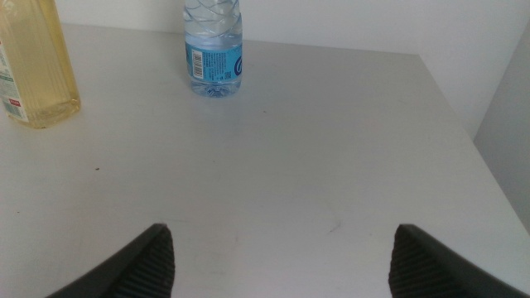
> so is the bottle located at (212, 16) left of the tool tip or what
Yes.
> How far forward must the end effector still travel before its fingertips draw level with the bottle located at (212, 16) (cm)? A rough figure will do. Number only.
33
